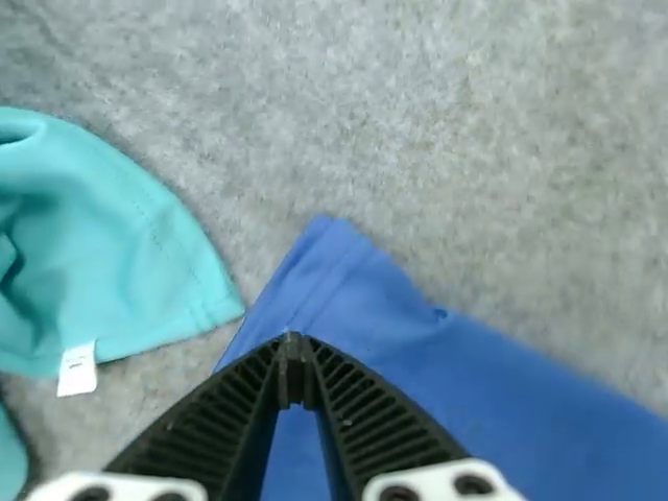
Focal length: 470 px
Operator: How far off is the point at (407, 27) from whoever took this picture? Answer in a sentence.
Robot: In this image, the depth of the point at (407, 27) is roughly 17.5 centimetres.
Operator: Which has the lower depth value, the point at (501, 324) or the point at (406, 357)? Answer in a sentence.
Robot: The nearer to the camera, of the point at (501, 324) and the point at (406, 357), is the point at (406, 357).
Operator: Please determine how far apart the point at (406, 357) and the point at (501, 324) are. Answer in a sentence.
Robot: Measured point to point, the point at (406, 357) and the point at (501, 324) are 5.6 centimetres apart.
Operator: So how far away from us is the point at (329, 145) in this picture? Answer in a sentence.
Robot: The camera is separated from the point at (329, 145) by 18.2 centimetres.
Operator: Give the depth of the point at (487, 295) relative to the camera. Answer in a sentence.
Robot: Looking through the camera, the point at (487, 295) is about 19.9 centimetres away.
Operator: Depth to the point at (424, 79), please. Answer in a sentence.
Robot: The z-distance from the camera to the point at (424, 79) is 17.9 centimetres.
Operator: At what distance from the camera does the point at (218, 57) appear? Answer in a sentence.
Robot: The point at (218, 57) has a depth from the camera of 17.3 centimetres.
